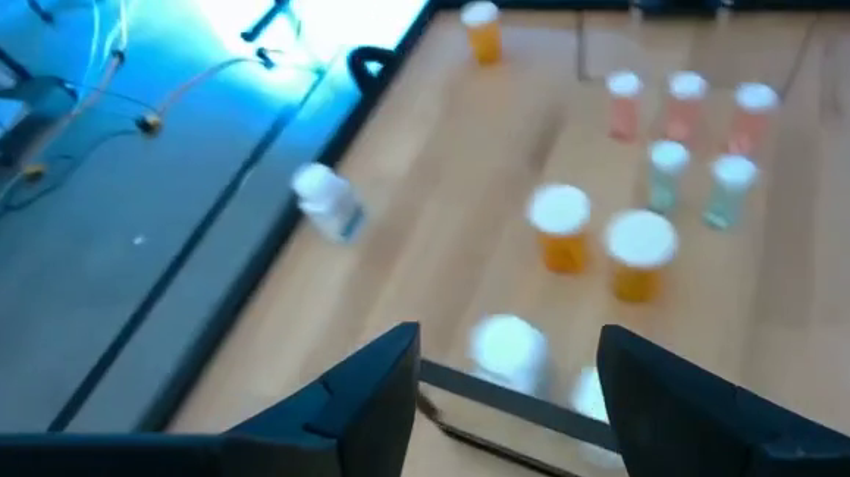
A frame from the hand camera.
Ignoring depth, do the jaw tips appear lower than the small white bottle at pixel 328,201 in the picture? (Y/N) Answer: Y
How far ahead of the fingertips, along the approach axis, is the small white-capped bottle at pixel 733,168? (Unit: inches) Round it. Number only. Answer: 10
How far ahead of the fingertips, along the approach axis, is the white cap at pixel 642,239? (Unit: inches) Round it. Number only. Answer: 9
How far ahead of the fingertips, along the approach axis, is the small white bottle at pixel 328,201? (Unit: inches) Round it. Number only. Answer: 15
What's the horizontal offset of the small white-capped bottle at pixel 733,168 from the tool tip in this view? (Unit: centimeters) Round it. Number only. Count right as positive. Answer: 18
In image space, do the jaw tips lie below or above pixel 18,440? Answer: above
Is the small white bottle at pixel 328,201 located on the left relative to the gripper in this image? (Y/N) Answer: Y
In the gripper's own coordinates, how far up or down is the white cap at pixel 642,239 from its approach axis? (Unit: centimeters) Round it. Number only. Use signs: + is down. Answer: 4
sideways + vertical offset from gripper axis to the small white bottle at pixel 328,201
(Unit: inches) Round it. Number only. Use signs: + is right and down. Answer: [-6, 2]
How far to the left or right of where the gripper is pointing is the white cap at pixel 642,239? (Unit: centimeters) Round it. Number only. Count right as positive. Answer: 11
